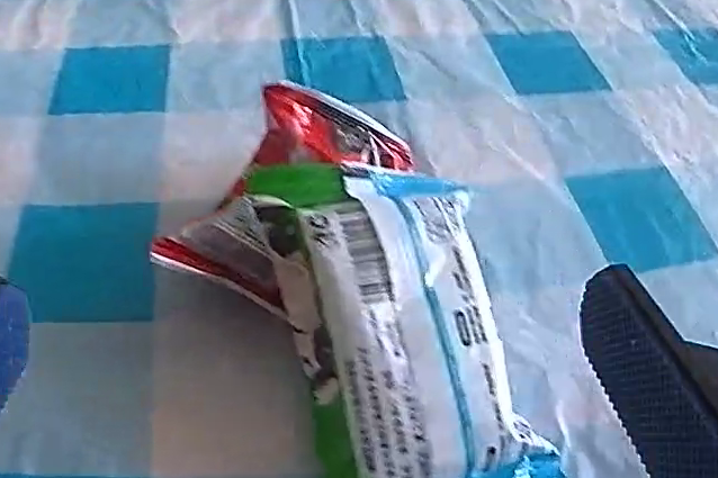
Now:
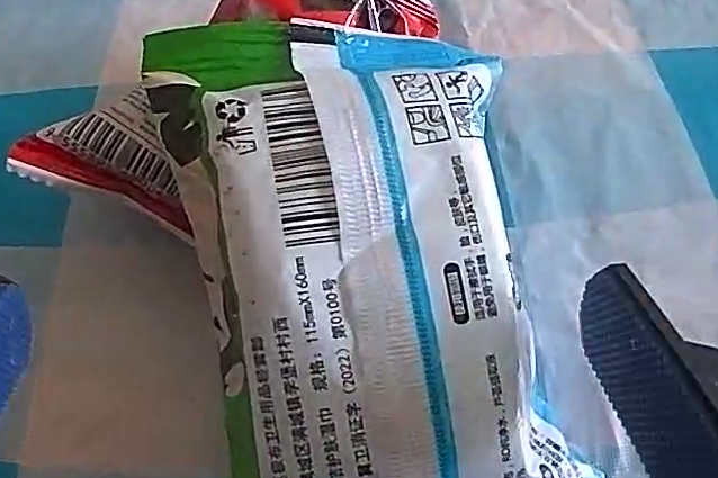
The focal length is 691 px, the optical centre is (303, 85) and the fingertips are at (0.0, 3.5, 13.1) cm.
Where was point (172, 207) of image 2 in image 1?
[265, 287]
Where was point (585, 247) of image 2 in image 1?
[528, 312]
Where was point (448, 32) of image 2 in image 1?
[419, 165]
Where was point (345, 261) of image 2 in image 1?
[398, 311]
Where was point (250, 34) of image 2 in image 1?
[313, 171]
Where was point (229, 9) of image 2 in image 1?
[270, 150]
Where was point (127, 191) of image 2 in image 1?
[233, 277]
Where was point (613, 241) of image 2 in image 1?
[547, 308]
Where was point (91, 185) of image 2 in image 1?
[210, 273]
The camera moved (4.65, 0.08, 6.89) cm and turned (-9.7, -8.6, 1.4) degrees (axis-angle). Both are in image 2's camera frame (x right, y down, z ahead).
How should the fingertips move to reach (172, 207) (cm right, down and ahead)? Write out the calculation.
Match in image 1: (265, 287)
Lens distortion: small
Without the rotation = (265, 287) rotated by (9.7, 8.6, -1.4) degrees = (372, 165)
Disparity in x = 372 - 172 = 200 px
Pixels from centre = 372 - 303 = 69 px
Depth = (focal length * move right - pixels from centre * move ahead) / disparity = (691 * 4.65 - 69 * 6.89) / 200 = (3213.15 - 475.41) / 200 = 2737.74 / 200 = 13.7 cm
Right of the camera = (x - centre x) * depth / focal length = (172 - 303) * 13.7 / 691 = -2.6 cm
Down from the camera = (y - centre y) * depth / focal length = (207 - 85) * 13.7 / 691 = 2.4 cm
From the fingertips = (right, down, depth) - fingertips = (-2.6, 2.4, 13.7) - (0.0, 3.5, 13.1) = (-2.6, -1.1, 0.6) cm
Between the fingers? maybe
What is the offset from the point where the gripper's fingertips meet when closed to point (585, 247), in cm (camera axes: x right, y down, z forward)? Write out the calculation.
Match in image 1: (528, 312)
Lens distortion: too large to triangulate
Estimated depth ≈ 15.0 cm
Right of the camera ≈ 6.7 cm
Down from the camera ≈ 3.8 cm
From the fingertips = (right, down, depth) - fingertips = (6.7, 3.8, 15.0) - (0.0, 3.5, 13.1) = (6.7, 0.3, 1.9) cm
Between the fingers? no
